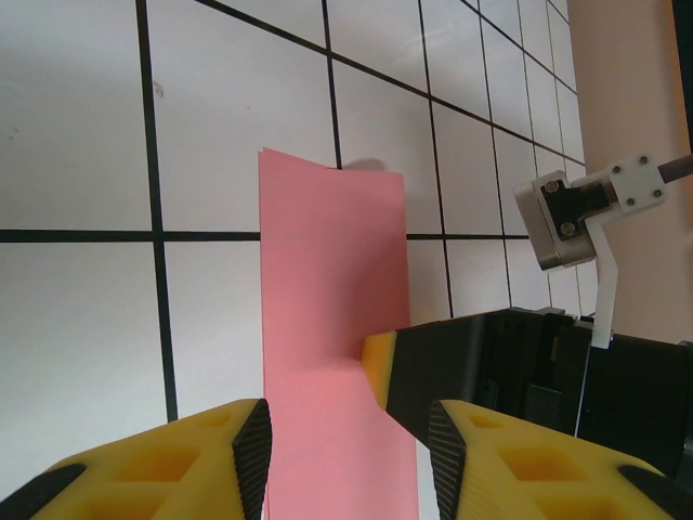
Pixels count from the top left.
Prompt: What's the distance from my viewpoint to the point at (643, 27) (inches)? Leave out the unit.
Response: 23.2

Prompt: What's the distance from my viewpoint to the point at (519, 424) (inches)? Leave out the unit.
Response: 3.0

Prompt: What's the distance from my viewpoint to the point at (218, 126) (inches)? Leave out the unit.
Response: 7.0

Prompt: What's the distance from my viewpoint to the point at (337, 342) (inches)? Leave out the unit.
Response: 8.5

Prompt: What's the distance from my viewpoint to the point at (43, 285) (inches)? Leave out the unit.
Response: 5.1

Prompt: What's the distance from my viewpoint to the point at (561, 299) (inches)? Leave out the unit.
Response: 18.4

